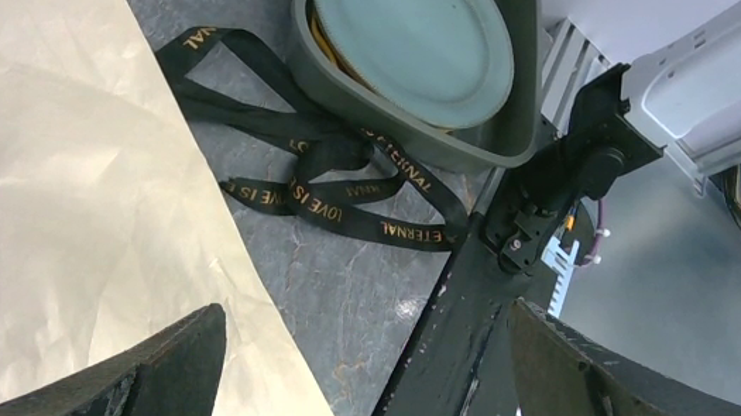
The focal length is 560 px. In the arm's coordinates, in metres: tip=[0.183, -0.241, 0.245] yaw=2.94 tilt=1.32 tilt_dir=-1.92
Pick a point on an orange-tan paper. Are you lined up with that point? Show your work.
Orange-tan paper: pixel (74, 229)
Spot straight below the gripper: (182, 409)
Gap right in the image ≈ -0.080 m
Gap up in the image ≈ 0.101 m
Image right, in the arm's axes = (cos(yaw), sin(yaw)) = (cos(2.94), sin(2.94)) = (-0.980, 0.200)
Image up, in the arm's axes = (-sin(yaw), cos(yaw)) = (-0.200, -0.980)
Move = gap right × image right + gap up × image up = -0.080 × (-0.980, 0.200) + 0.101 × (-0.200, -0.980) = (0.058, -0.115) m
Target = tip + move = (0.183, -0.241) + (0.058, -0.115) = (0.241, -0.356) m
Distance to move = √(0.058² + (-0.115)²) = 0.129 m
Lined up (within 0.02 m)? 0.129 ≥ 0.02, so no
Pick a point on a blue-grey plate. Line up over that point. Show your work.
Blue-grey plate: pixel (407, 13)
Spot straight below the gripper: (182, 409)
Gap right in the image ≈ 0.151 m
Gap up in the image ≈ 0.364 m
Image right, in the arm's axes = (cos(yaw), sin(yaw)) = (cos(2.94), sin(2.94)) = (-0.980, 0.200)
Image up, in the arm's axes = (-sin(yaw), cos(yaw)) = (-0.200, -0.980)
Move = gap right × image right + gap up × image up = 0.151 × (-0.980, 0.200) + 0.364 × (-0.200, -0.980) = (-0.221, -0.327) m
Target = tip + move = (0.183, -0.241) + (-0.221, -0.327) = (-0.038, -0.568) m
Distance to move = √((-0.221)² + (-0.327)²) = 0.395 m
Lined up to begin with (within 0.02 m)? 0.395 ≥ 0.02, so no
